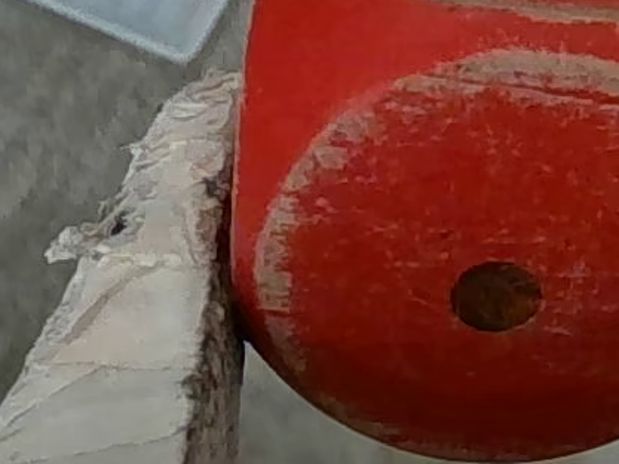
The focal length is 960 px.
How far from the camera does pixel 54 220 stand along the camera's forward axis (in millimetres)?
767

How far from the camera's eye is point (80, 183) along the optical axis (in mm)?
772

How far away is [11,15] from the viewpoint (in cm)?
83.1

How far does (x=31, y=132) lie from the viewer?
2.607 ft

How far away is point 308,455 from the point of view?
2.230 ft
